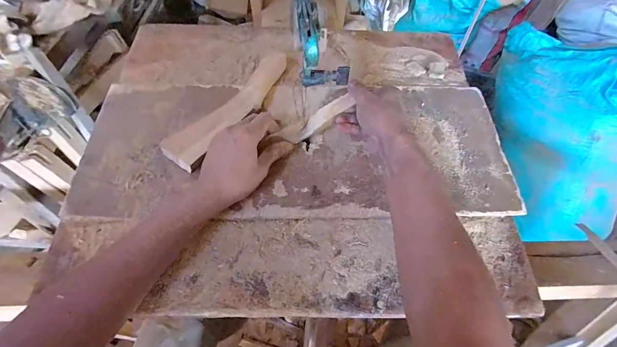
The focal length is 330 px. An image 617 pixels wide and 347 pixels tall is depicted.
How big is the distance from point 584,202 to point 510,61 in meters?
0.527

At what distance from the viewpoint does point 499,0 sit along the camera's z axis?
4.067 ft

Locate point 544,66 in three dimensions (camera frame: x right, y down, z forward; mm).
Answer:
(741, -335, 1034)

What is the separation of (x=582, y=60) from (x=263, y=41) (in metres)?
0.967

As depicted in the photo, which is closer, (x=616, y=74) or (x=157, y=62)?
(x=157, y=62)

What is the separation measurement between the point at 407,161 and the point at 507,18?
1.407 meters

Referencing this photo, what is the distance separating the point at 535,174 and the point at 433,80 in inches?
28.82

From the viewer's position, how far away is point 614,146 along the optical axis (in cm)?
95.3

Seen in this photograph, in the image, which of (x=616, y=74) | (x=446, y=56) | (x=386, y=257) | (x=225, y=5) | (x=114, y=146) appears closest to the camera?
(x=386, y=257)

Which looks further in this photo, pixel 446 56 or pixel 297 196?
pixel 446 56

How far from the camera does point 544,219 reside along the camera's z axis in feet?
3.570

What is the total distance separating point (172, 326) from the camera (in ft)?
1.909

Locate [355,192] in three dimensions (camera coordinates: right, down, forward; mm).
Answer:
(66, 27, 457)

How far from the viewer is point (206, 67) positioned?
574 millimetres

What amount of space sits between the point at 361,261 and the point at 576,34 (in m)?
1.268

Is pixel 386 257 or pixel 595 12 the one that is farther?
pixel 595 12

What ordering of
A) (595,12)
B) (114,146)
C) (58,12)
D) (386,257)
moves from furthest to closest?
(595,12)
(58,12)
(114,146)
(386,257)

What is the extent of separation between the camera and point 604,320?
79.8 cm

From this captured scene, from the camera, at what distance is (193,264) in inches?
15.78

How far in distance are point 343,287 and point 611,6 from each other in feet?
4.148

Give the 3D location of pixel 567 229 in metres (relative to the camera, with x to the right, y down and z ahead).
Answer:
(0.818, 0.176, 1.040)

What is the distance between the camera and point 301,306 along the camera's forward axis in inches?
15.28

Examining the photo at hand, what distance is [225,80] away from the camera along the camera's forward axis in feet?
1.835
